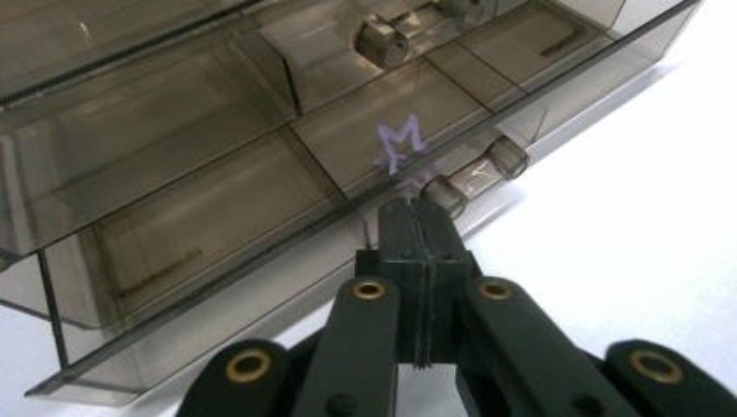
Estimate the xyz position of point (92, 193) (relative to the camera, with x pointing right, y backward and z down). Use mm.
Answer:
(-60, -82, -3)

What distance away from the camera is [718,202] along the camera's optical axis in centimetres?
12.5

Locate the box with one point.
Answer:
(209, 165)

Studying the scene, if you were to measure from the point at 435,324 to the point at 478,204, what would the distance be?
0.064 meters

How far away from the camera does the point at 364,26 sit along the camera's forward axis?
0.300 feet

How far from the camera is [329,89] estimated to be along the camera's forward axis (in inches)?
3.94

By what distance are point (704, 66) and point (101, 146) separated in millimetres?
219

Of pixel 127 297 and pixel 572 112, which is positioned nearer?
pixel 127 297

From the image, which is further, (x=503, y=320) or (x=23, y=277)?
(x=23, y=277)

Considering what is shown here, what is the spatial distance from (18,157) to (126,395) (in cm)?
5.6

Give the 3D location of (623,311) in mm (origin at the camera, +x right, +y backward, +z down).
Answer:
(74, -109, 30)

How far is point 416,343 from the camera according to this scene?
0.077m

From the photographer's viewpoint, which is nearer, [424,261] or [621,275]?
[424,261]

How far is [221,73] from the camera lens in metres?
0.080

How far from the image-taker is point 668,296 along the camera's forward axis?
110mm

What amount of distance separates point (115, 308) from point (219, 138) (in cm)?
6.8

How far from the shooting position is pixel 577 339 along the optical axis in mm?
106

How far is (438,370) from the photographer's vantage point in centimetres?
9.9
